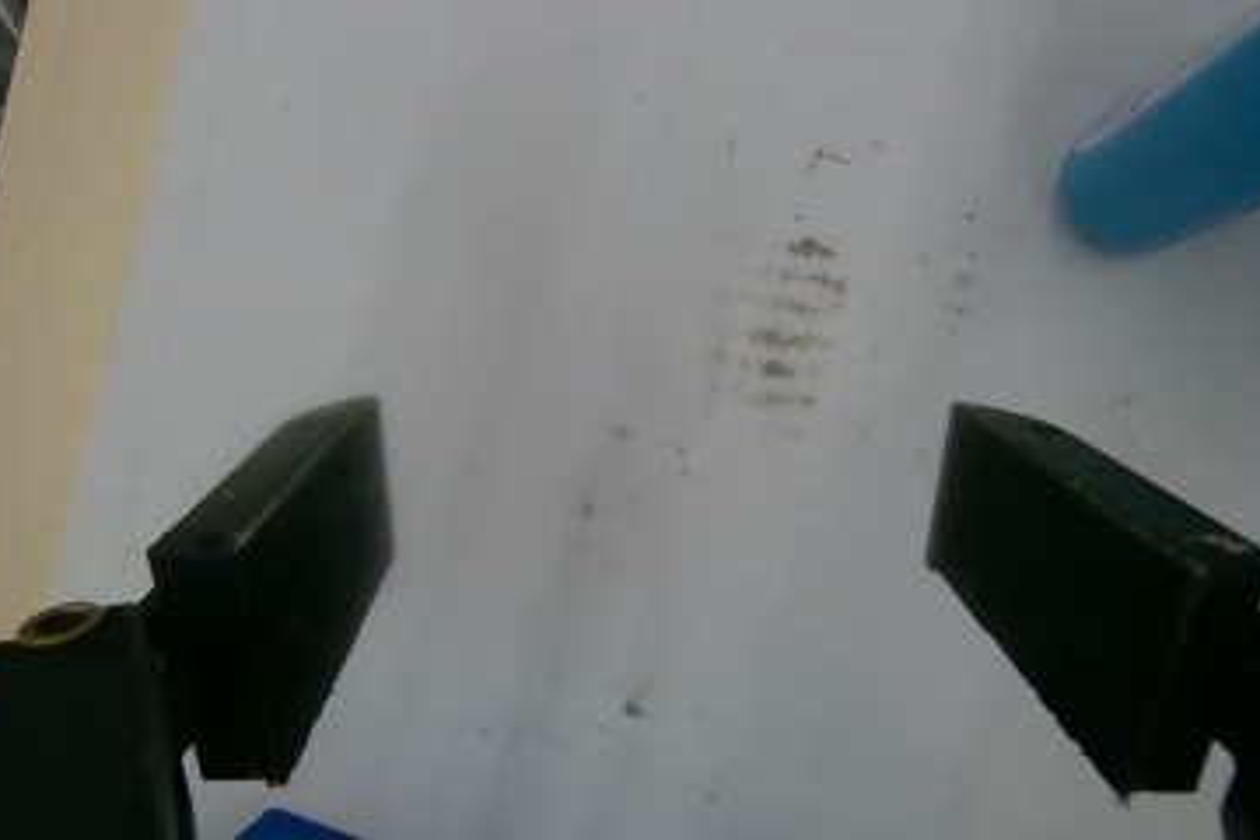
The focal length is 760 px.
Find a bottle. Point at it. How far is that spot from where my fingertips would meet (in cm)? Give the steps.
Where the fingertips would meet: at (649, 470), depth: about 11.4 cm
Bottle: at (1209, 141), depth: about 19.0 cm
Ahead = object depth - fingertip depth = 19.0 - 11.4 = 7.6 cm
Right of the fingertips: about 14.8 cm
Down from the fingertips: about -7.8 cm
Total distance = sqrt(ahead^2 + right^2 + down^2) = sqrt(7.6^2 + 14.8^2 + (-7.8)^2) = 18.4 cm
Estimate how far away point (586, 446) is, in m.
0.283
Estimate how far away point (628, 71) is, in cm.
28.2
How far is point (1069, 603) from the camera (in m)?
0.078
